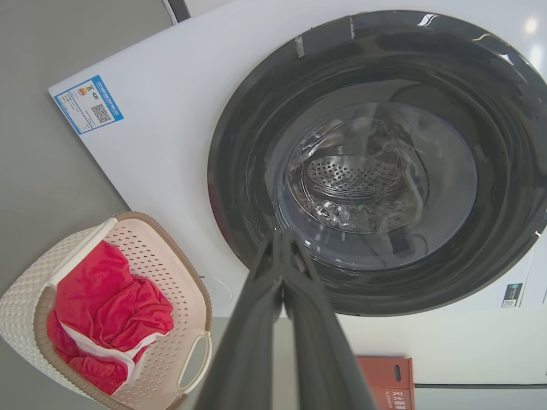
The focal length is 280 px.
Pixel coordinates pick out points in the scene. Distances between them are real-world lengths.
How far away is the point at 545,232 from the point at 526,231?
0.208ft

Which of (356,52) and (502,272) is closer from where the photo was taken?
(356,52)

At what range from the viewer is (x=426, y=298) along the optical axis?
1.627 feet

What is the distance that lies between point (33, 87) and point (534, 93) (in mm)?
695

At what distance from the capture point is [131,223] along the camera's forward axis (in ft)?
1.522

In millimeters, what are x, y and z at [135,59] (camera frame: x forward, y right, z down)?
(393, -188, -199)

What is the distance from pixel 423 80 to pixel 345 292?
393 mm

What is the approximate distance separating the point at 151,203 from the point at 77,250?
221 mm

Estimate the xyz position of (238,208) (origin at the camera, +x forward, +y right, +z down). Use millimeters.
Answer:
(482, -59, 5)

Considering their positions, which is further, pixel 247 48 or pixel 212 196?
pixel 212 196

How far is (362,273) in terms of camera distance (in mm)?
538

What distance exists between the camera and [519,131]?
1.073ft

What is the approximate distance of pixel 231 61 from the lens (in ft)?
1.218

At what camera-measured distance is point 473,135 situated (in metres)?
0.355

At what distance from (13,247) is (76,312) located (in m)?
0.124

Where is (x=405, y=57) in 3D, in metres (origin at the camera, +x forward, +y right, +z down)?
(0.316, 0.150, -0.169)

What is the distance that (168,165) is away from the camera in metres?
0.488

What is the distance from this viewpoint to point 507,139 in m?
0.338

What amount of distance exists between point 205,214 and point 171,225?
91 millimetres

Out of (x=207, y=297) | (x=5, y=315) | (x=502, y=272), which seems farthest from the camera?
(x=207, y=297)

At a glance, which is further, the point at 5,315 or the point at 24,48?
the point at 24,48

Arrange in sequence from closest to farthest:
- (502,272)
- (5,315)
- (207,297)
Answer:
(5,315), (502,272), (207,297)

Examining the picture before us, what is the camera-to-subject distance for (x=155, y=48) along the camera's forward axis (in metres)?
0.381
